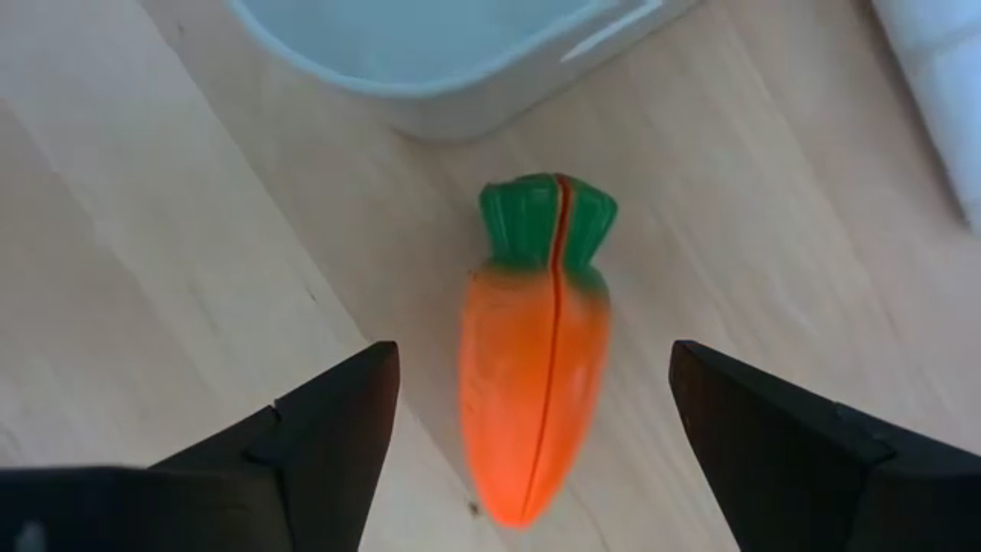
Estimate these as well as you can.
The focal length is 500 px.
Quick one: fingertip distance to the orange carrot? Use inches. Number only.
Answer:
0.2
